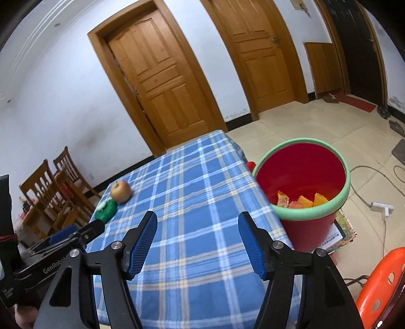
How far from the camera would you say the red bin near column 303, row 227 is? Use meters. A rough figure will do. 0.23 m.
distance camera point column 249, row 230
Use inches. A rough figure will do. 4 in.
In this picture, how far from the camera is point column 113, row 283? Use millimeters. 47 mm.
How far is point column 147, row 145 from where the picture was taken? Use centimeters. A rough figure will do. 189 cm.
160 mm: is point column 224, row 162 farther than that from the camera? Yes.
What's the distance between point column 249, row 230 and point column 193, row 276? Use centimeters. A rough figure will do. 16 cm.
